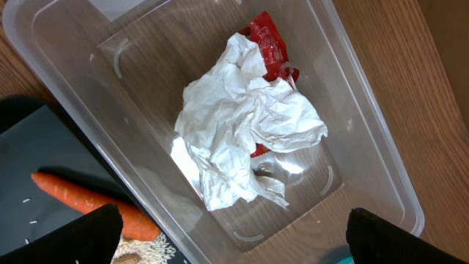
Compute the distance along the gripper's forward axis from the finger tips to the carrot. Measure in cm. Approx. 10.5 cm.
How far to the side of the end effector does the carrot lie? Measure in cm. 14.7 cm to the left.
